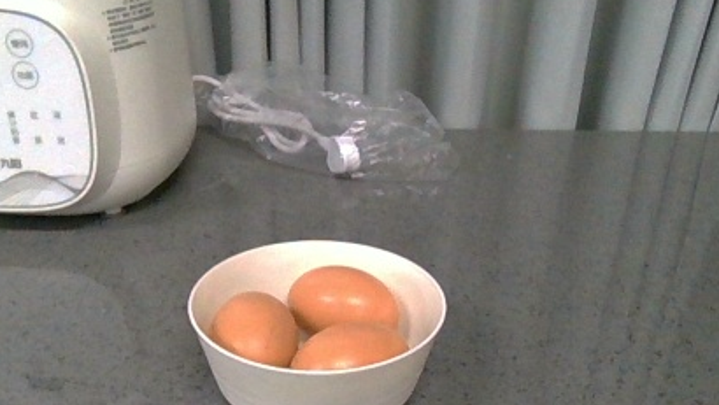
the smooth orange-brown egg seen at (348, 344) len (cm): 4.5
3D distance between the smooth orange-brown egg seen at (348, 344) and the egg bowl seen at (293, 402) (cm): 3.3
